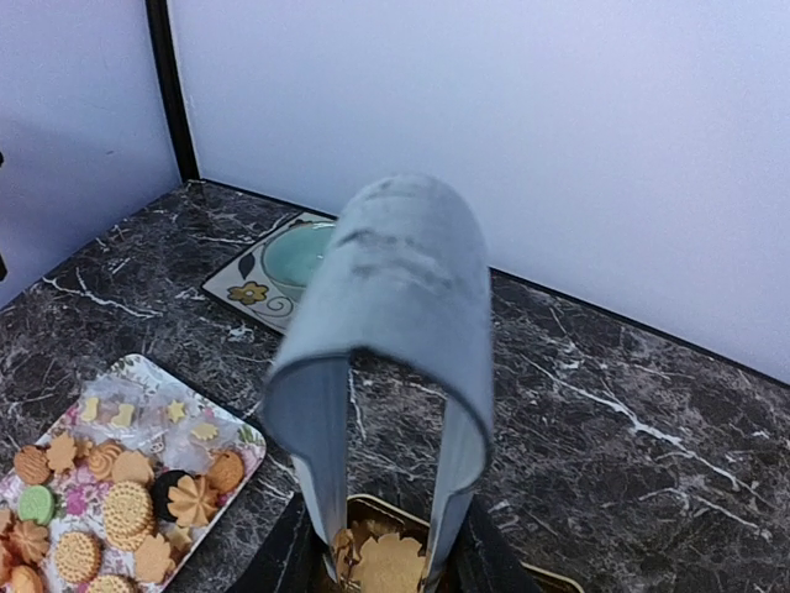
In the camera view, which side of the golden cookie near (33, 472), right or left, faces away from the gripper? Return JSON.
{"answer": "left"}
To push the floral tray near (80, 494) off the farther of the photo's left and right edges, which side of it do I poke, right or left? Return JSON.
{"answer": "left"}
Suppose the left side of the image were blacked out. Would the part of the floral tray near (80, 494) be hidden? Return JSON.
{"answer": "yes"}
